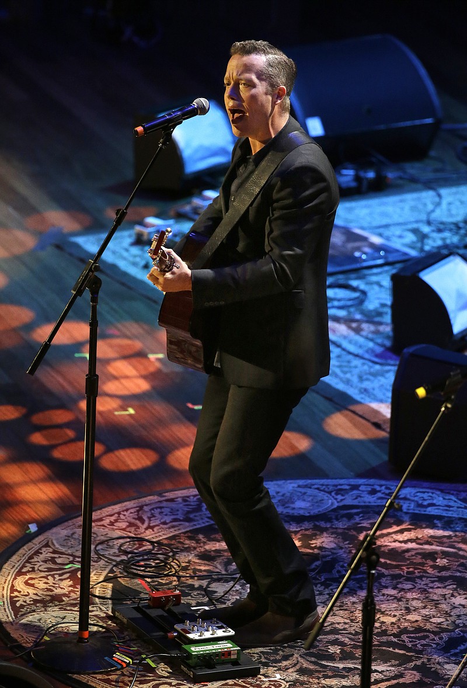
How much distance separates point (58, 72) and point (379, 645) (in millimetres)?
13222

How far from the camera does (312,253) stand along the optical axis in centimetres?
600

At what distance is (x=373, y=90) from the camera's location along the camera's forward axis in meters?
17.4

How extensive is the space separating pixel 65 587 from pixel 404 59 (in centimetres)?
1128

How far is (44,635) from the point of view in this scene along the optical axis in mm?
6539

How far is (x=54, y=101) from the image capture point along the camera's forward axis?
18.3 metres

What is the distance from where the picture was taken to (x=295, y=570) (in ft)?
21.1

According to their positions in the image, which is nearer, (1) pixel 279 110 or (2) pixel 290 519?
(1) pixel 279 110

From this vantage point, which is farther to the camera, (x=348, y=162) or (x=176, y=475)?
(x=348, y=162)

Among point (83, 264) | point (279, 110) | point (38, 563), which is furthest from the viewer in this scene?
point (83, 264)

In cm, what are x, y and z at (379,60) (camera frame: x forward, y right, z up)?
(1770, 115, 222)

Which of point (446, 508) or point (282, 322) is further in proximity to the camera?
point (446, 508)

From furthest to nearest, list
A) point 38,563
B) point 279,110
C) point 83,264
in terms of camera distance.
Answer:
point 83,264 → point 38,563 → point 279,110

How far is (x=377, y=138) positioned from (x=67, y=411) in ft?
26.8

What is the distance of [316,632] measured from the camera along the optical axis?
4.98 m

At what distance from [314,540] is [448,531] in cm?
51

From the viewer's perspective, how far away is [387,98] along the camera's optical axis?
17.5 m

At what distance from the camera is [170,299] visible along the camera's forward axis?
637cm

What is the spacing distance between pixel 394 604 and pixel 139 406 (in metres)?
3.18

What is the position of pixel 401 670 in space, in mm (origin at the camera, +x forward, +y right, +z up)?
(6309, 469, -914)

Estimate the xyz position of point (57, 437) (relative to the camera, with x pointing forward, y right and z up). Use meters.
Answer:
(9.39, -0.73, -0.39)

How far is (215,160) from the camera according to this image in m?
16.3

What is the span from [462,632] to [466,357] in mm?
2417
